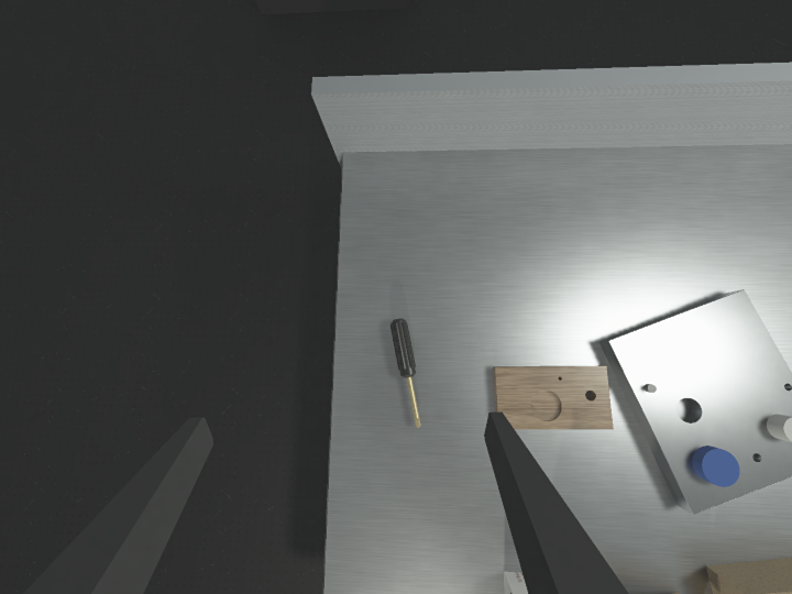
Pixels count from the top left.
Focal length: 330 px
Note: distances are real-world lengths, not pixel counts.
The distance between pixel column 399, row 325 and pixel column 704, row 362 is 0.330m.
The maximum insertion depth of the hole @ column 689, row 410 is 0.014m.
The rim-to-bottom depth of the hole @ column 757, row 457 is 0.006m.
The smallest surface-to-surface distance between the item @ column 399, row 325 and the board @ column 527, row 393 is 0.085m.
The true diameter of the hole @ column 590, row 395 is 0.012m.
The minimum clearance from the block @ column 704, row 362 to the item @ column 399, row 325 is 0.214m.
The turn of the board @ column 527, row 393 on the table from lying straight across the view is 1°.
